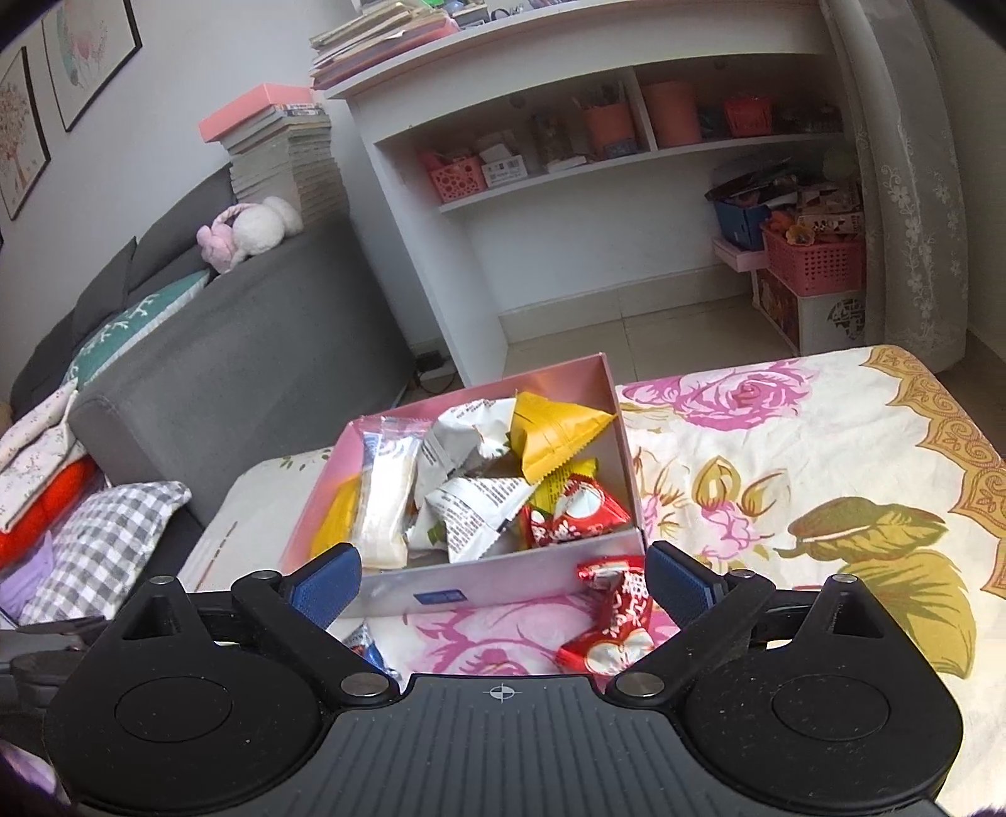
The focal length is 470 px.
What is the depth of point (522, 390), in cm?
40.4
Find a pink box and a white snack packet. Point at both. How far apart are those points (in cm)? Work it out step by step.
Pink box: at (267, 95), depth ≈ 67.9 cm
White snack packet: at (466, 511), depth ≈ 27.7 cm
Offset in the image plane ≈ 87.0 cm
Depth offset = 67.9 - 27.7 = 40.2 cm
Total distance = √(offset in the image plane² + depth offset²) = √(87.0² + 40.2²) = 95.8 cm
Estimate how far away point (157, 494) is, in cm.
45.9
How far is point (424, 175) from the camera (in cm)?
86.9
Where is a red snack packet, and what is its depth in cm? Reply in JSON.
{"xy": [585, 509], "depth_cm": 23.7}
